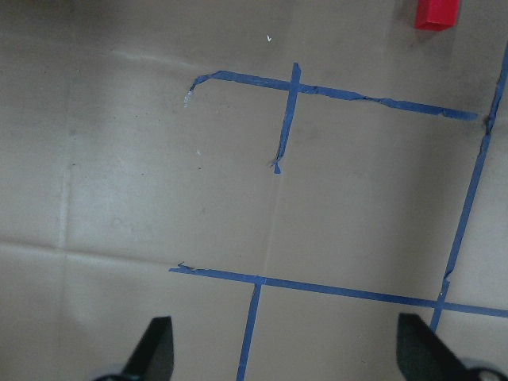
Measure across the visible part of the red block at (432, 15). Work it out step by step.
Real size ≈ 3.9 cm
Edges: (417, 15), (456, 15)
Size in the image = 456 - 417 = 39 px
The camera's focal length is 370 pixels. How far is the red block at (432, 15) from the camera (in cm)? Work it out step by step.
Distance = focal length · real size / size in the image = 370 · 3.9 / 39 = 37.0 cm
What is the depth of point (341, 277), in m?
0.47
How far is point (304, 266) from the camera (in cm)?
46.6
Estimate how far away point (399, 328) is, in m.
0.14
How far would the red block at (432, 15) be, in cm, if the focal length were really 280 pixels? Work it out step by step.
Distance = focal length · real size / size in the image = 280 · 3.9 / 39 = 28.0 cm
